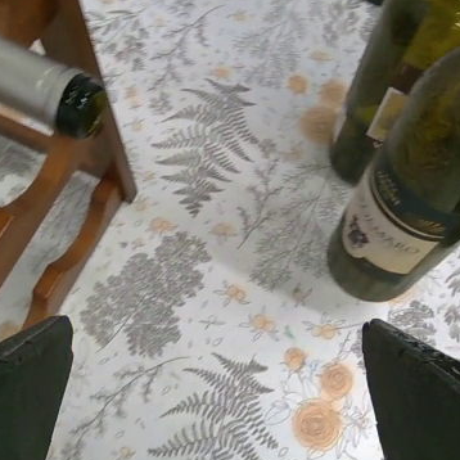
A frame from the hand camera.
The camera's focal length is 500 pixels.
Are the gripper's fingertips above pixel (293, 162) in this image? no
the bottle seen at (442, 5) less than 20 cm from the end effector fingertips no
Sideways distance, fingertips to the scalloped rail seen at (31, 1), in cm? left 9.2 cm
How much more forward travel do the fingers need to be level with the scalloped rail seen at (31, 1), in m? ~0.173 m
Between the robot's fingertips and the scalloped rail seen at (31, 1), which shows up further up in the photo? the scalloped rail seen at (31, 1)
